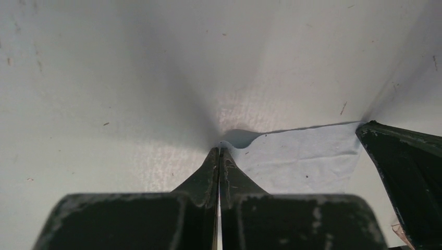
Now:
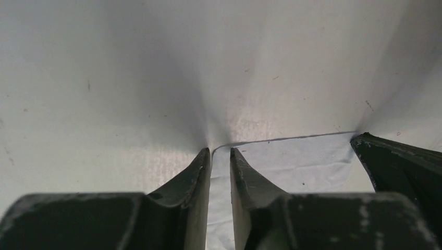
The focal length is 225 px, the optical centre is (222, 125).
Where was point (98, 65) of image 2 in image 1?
out of view
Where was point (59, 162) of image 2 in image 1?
[93, 77]
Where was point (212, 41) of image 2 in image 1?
out of view
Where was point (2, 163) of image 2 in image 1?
[28, 67]
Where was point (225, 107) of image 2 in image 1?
[290, 35]
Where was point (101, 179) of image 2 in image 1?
[137, 109]
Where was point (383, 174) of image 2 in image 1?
moved
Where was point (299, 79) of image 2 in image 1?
[374, 14]
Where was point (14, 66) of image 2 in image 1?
out of view
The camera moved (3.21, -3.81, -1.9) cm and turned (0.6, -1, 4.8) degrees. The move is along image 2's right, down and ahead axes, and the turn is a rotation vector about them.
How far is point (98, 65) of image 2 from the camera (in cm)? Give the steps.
Match in image 1: out of view, so can't triangulate
Estimated depth ≈ 10.6 cm
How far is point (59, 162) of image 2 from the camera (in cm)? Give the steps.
Match in image 1: (93, 77)
Lens distortion: small
Without the rotation = (93, 77) rotated by (-0.6, 1, -4.8) degrees = (95, 91)
Parallax in y = 91 - 162 = -71 px
Pixels from centre = 91 - 125 = -34 px
Depth = (focal length · move down - pixels from centre · move ahead) / parallax = (225 · (-3.81) - (-34) · (-1.9)) / (-71) = (-857.25 - 64.6) / (-71) = -921.85 / (-71) = 13.0 cm
